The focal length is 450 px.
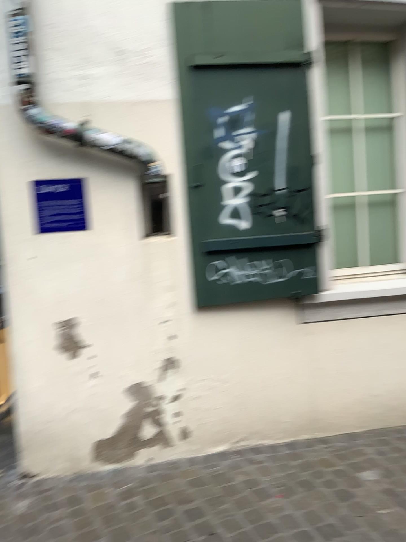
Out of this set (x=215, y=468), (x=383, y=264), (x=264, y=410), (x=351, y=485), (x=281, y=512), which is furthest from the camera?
(x=383, y=264)

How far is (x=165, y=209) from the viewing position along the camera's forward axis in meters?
2.51

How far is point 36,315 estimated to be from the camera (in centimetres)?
243

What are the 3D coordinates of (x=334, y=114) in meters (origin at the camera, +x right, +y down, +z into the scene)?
(0.88, -1.00, 3.00)

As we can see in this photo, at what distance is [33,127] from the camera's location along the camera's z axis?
2.36 meters

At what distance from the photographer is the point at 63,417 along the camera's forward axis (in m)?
2.46

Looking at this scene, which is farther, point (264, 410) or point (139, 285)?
point (264, 410)

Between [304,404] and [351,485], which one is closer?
[351,485]

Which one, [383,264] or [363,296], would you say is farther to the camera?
[383,264]

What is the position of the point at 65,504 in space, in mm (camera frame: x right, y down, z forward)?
(-657, 1148, 2176)

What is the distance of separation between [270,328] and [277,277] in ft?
1.03

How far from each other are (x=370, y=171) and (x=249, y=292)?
1288 millimetres

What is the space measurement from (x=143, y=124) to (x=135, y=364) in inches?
51.9

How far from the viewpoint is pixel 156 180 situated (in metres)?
2.46

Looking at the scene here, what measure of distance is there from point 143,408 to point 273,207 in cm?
134

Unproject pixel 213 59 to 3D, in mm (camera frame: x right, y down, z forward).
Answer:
(62, -1117, 2457)

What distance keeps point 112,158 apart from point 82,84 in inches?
16.3

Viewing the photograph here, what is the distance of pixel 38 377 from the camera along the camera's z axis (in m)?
2.44

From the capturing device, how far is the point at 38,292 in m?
2.43

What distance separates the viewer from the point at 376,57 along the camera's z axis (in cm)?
301

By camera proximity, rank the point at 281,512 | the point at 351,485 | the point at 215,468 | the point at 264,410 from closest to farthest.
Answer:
the point at 281,512 < the point at 351,485 < the point at 215,468 < the point at 264,410

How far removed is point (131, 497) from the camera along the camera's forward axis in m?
2.21

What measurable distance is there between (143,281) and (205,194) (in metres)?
0.59
